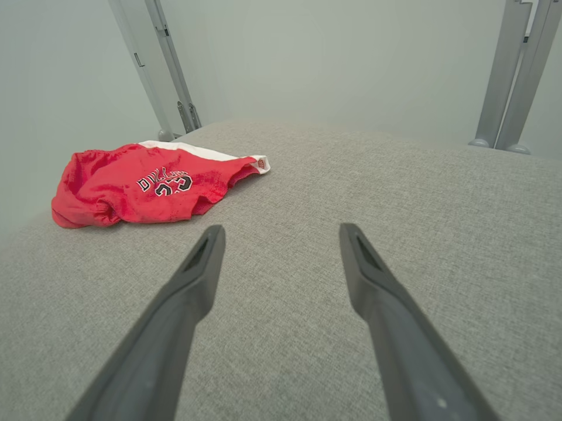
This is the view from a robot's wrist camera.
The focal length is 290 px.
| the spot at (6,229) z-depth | 25.1 in |
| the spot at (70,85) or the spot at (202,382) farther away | the spot at (70,85) |
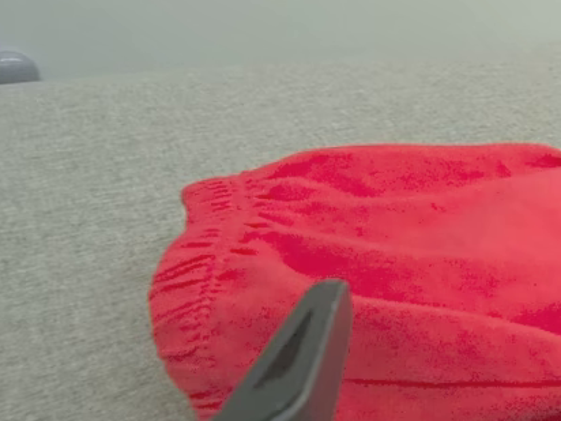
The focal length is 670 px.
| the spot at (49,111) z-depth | 12.5 in |
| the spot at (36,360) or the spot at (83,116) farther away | the spot at (83,116) |
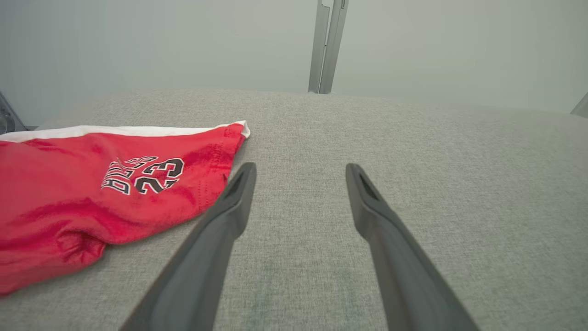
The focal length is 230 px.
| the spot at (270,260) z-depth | 6.0 in |
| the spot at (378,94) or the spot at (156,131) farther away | the spot at (378,94) |
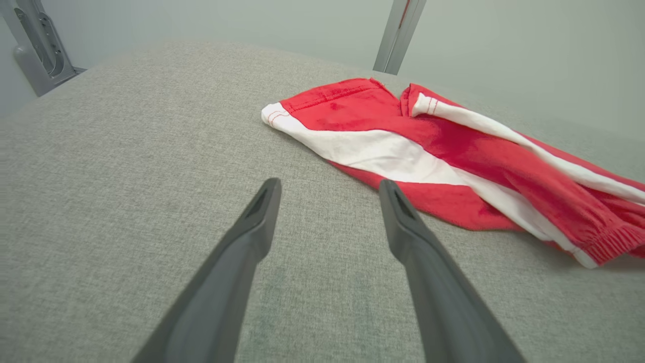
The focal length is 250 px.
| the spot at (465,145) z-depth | 7.9 in |
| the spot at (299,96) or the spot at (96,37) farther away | the spot at (96,37) |
